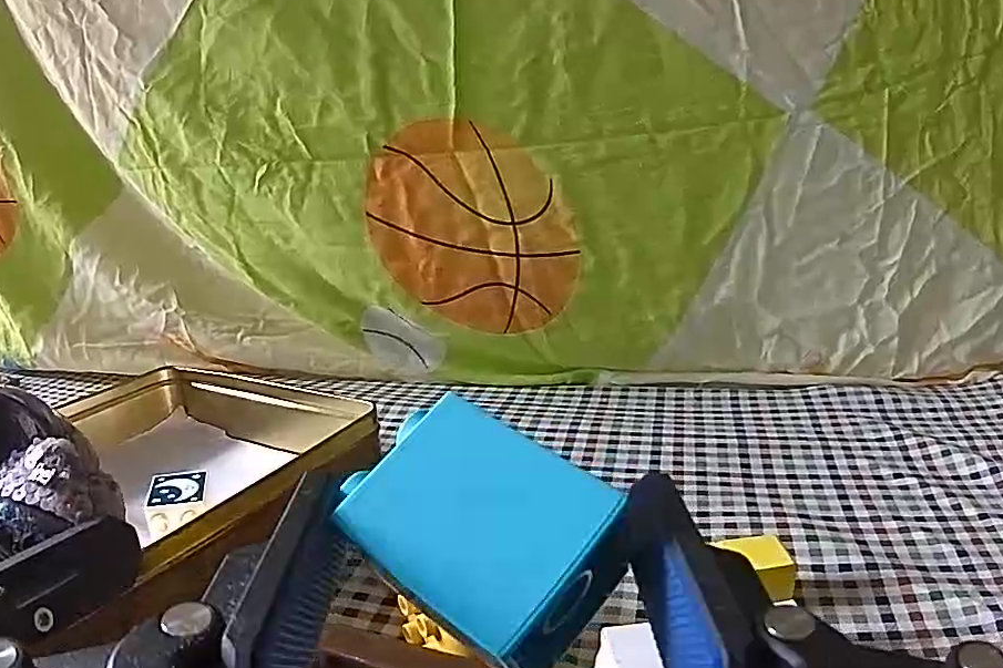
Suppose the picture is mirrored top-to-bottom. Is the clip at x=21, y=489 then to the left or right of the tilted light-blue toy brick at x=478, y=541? Left.
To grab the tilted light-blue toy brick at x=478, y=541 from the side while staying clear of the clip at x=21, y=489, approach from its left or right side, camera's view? Right.
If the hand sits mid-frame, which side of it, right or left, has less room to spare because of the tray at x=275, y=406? Left.
